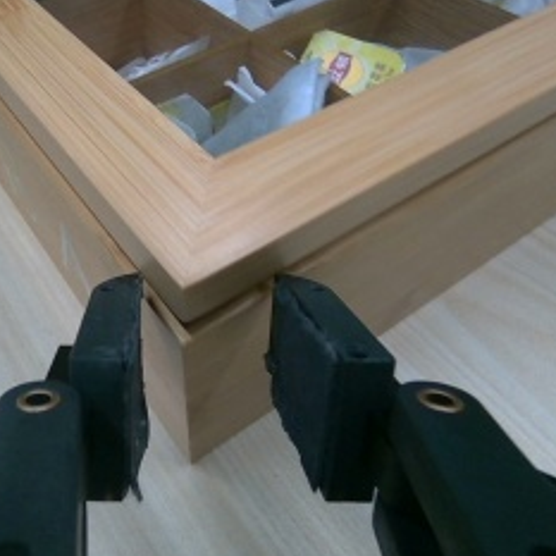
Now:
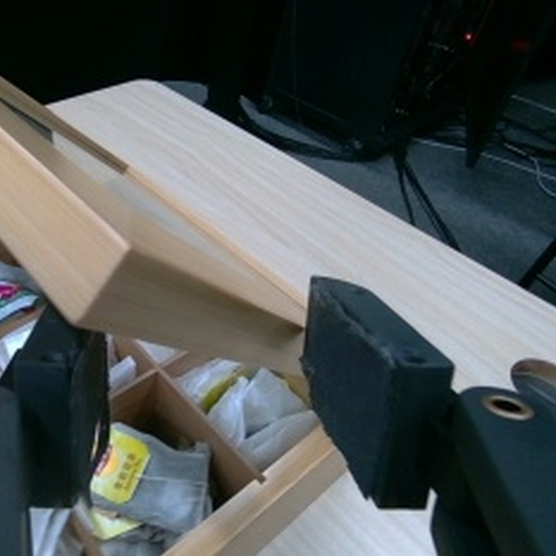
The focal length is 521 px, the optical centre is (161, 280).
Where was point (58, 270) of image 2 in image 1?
moved
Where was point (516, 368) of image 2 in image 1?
out of view
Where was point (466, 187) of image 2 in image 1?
out of view
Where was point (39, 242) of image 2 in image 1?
moved
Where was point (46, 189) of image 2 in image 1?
moved
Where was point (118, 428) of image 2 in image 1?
[354, 42]
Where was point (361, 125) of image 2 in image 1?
out of view
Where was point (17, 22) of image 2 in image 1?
out of view
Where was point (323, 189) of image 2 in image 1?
out of view
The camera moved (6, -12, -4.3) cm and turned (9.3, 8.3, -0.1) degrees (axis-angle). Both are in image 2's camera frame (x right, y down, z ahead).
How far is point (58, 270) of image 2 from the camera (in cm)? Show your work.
In image 1: it moved, so can't triangulate
Depth ≈ 6.5 cm
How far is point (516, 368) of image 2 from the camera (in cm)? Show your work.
In image 1: out of view, so can't triangulate
Depth ≈ 36.2 cm
